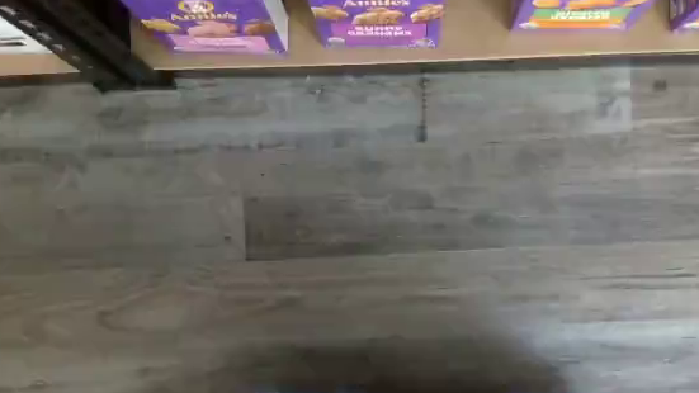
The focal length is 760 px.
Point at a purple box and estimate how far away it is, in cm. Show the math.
Location: (395, 13)
Opposite edges: (313, 13), (443, 13)
Apparent size = 443 - 313 = 130 px
Physical size ≈ 13.6 cm
Distance from the camera = focal length · physical size / apparent size = 760 · 13.6 / 130 = 79.5 cm
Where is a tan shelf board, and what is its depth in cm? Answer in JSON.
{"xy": [480, 3], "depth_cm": 91.8}
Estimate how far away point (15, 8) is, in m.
0.70
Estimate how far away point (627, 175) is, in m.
0.98
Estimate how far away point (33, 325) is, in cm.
100.1
